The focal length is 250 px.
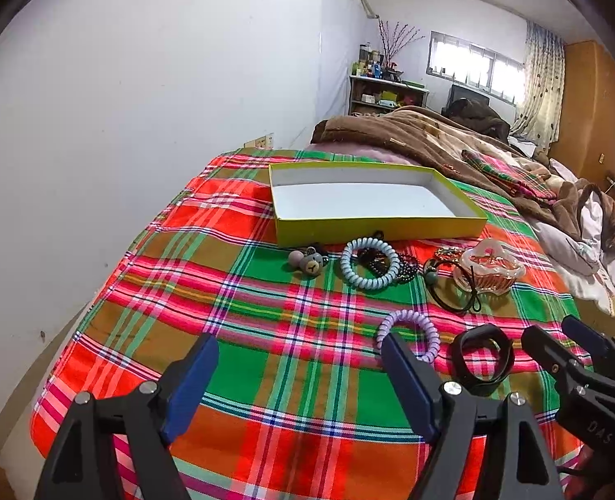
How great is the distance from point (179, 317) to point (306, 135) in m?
1.770

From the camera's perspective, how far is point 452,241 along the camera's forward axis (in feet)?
0.927

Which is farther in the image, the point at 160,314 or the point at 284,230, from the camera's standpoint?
the point at 284,230

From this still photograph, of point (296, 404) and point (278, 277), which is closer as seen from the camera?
point (296, 404)

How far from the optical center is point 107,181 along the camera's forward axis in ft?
2.014

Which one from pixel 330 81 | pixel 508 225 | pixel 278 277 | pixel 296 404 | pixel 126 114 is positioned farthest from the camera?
pixel 330 81

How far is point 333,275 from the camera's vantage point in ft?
0.742

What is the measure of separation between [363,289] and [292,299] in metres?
0.062

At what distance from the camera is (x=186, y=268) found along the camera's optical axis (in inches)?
8.54

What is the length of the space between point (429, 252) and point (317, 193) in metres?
0.168

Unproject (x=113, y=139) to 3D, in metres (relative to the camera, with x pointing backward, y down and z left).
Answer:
(-0.572, -0.369, 0.610)

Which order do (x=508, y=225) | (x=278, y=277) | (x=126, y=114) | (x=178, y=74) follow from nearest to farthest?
(x=278, y=277) → (x=508, y=225) → (x=126, y=114) → (x=178, y=74)

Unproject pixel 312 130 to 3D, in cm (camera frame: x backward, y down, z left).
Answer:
(-175.2, -89.9, -4.1)

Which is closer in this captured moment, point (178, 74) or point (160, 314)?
point (160, 314)

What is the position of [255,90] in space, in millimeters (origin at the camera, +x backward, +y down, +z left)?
(-1078, -812, 252)

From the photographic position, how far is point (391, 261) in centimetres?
22.2

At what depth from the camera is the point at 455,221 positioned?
10.39 inches

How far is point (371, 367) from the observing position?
0.161 metres

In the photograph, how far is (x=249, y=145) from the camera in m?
1.216

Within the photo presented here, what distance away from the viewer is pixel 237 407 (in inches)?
5.14

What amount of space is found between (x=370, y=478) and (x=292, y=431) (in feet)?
0.189

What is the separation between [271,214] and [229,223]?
5.2cm

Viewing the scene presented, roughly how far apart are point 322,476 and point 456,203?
0.383 m
